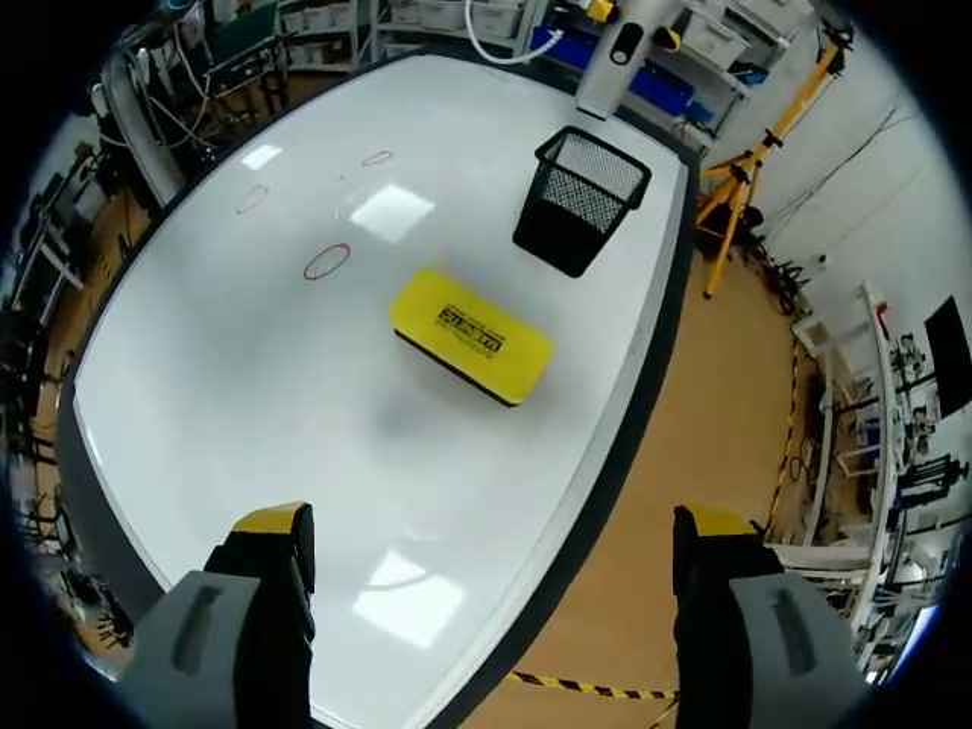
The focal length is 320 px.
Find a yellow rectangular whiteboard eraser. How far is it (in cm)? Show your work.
Pixel: (494, 350)
Opposite edges: (402, 292), (539, 378)
Size in the image = √((539 - 402)² + (378 - 292)²) = 162 px
Actual size ≈ 11.0 cm
Depth = focal length × actual size / size in the image = 320 × 11.0 / 162 = 21.7 cm
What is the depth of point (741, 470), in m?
1.12
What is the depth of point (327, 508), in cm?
18.2
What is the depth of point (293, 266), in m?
0.23
